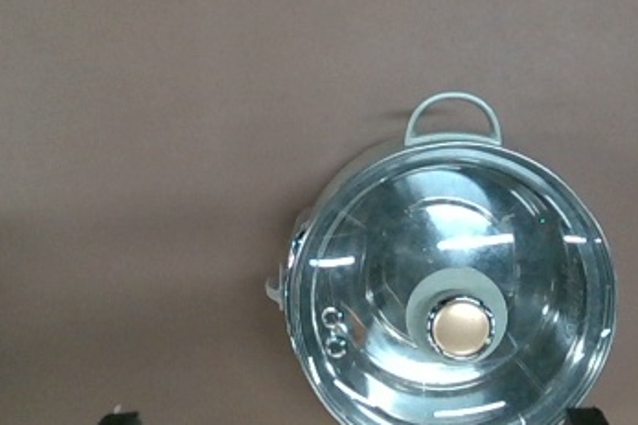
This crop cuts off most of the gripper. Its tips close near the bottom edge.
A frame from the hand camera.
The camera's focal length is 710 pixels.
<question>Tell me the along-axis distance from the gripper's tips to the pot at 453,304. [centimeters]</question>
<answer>Around 30.3 cm</answer>
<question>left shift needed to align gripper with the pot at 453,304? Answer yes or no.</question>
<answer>No</answer>
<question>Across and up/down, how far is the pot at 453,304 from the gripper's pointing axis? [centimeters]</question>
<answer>Right: 4.8 cm; down: 7.0 cm</answer>
